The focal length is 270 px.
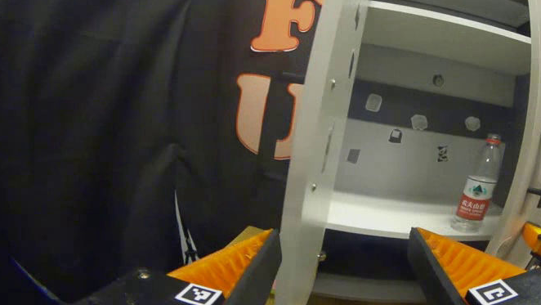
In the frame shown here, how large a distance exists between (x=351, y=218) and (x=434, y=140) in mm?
359

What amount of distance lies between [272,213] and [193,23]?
0.849 m

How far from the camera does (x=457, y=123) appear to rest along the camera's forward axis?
1.858 feet

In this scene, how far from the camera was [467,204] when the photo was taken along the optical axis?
380mm

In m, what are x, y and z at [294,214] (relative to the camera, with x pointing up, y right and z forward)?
(-0.051, 0.015, 0.184)

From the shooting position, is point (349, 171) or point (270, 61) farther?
point (270, 61)

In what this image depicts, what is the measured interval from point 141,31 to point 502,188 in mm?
1212

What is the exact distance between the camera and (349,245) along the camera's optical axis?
2.165ft

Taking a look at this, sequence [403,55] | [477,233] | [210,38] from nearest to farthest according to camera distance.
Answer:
[477,233] → [403,55] → [210,38]

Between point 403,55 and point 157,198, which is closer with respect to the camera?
point 403,55

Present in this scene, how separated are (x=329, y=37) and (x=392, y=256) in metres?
0.661

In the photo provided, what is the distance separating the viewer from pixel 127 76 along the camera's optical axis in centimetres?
69.0

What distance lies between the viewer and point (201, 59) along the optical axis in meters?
0.888

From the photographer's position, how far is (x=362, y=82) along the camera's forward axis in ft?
2.089

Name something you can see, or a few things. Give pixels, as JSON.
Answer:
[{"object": "clear water bottle", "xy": [476, 198]}]

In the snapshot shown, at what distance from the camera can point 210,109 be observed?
0.925m

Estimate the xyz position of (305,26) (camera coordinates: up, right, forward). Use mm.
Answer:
(482, 98, 782)

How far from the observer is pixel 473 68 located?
0.516 metres
